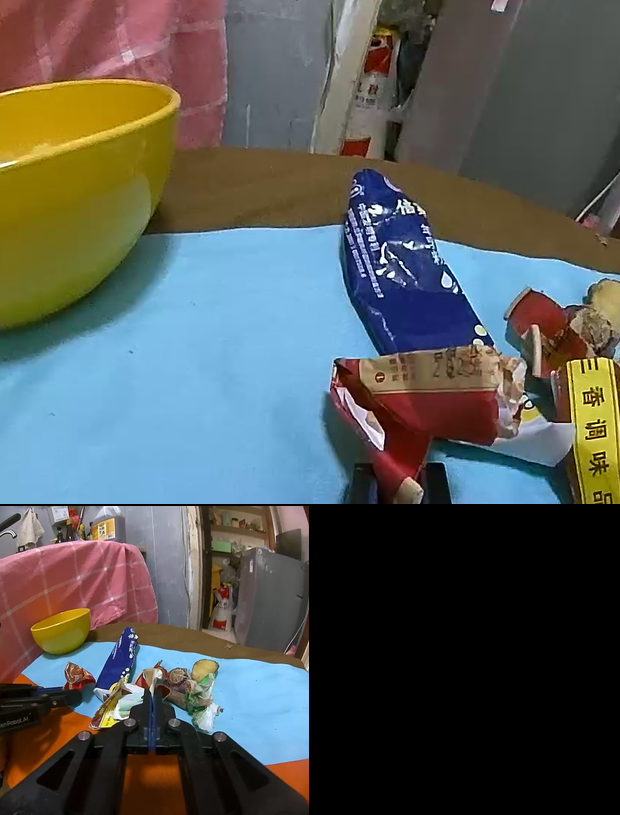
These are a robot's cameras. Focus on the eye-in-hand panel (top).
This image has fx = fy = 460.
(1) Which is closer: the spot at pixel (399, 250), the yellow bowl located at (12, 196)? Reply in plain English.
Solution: Going with the yellow bowl located at (12, 196).
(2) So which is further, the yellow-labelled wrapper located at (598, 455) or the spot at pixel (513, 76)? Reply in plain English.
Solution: It would be the spot at pixel (513, 76).
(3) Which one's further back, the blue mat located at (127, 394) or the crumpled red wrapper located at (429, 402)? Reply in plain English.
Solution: The blue mat, I'd say.
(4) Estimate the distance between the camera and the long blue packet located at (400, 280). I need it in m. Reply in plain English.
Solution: 0.177 m from the camera.
